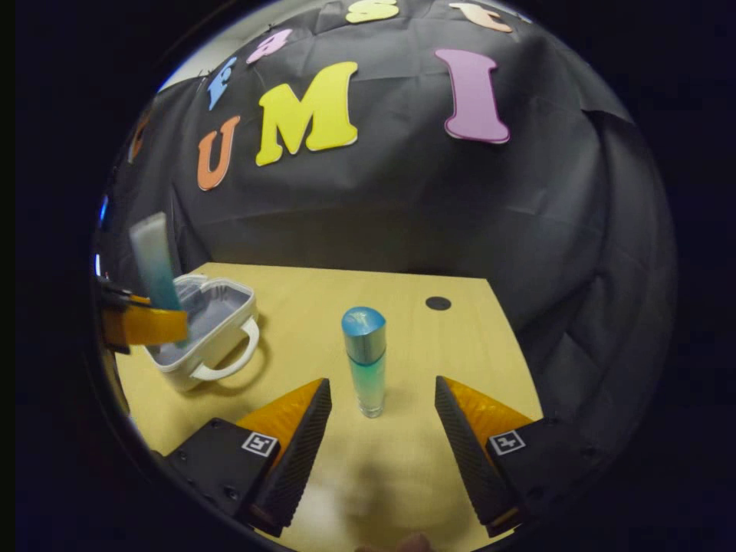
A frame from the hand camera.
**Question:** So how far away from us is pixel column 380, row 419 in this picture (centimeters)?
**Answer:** 27.0 cm

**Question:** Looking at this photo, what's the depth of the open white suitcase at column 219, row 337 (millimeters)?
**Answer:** 348 mm

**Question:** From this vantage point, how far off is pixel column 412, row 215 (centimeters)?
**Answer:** 61.5 cm

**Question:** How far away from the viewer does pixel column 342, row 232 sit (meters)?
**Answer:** 0.682 m

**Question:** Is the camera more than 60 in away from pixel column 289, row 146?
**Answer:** No

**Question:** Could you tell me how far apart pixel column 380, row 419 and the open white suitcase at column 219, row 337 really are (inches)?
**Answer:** 11.3 in

